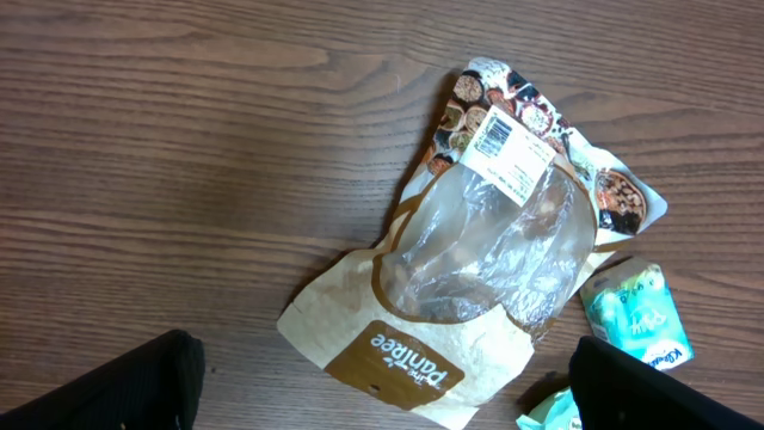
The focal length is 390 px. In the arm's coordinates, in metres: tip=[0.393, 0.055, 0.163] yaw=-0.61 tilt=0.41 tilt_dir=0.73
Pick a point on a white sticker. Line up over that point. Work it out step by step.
White sticker: at (507, 155)
Going straight down, the gripper lands at: (357, 253)
Error right in the picture ≈ 0.081 m
Error up in the picture ≈ 0.062 m
Picture right, in the arm's axes = (cos(yaw), sin(yaw)) = (cos(-0.61), sin(-0.61)) = (0.820, -0.573)
Picture up, in the arm's axes = (-sin(yaw), cos(yaw)) = (0.573, 0.820)
Move = error right × picture right + error up × picture up = 0.081 × (0.820, -0.573) + 0.062 × (0.573, 0.820) = (0.102, 0.004) m
Target = tip + move = (0.393, 0.055) + (0.102, 0.004) = (0.495, 0.059) m
Length of the move = √(0.102² + 0.004²) = 0.102 m
Lined up before moving (within 0.02 m)? 0.102 ≥ 0.02, so no
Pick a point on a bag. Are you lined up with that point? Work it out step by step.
Bag: at (420, 320)
Going straight down, the gripper lands at: (357, 253)
Error right in the picture ≈ 0.035 m
Error up in the picture ≈ -0.032 m
Picture right, in the arm's axes = (cos(yaw), sin(yaw)) = (cos(-0.61), sin(-0.61)) = (0.820, -0.573)
Picture up, in the arm's axes = (-sin(yaw), cos(yaw)) = (0.573, 0.820)
Move = error right × picture right + error up × picture up = 0.035 × (0.820, -0.573) + (-0.032) × (0.573, 0.820) = (0.010, -0.046) m
Target = tip + move = (0.393, 0.055) + (0.010, -0.046) = (0.403, 0.009) m
Length of the move = √(0.010² + (-0.046)²) = 0.047 m
Lined up (within 0.02 m)? 0.047 ≥ 0.02, so no
